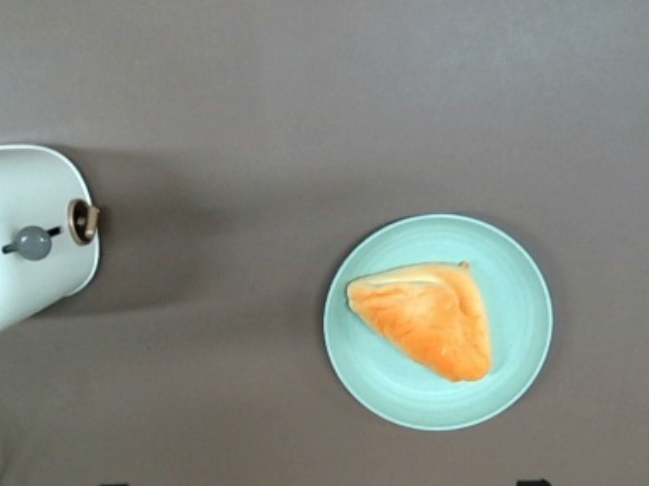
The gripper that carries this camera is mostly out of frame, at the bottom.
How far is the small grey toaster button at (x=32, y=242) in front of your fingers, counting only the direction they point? Roughly 11 inches.
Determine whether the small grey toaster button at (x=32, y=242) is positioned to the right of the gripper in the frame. No.
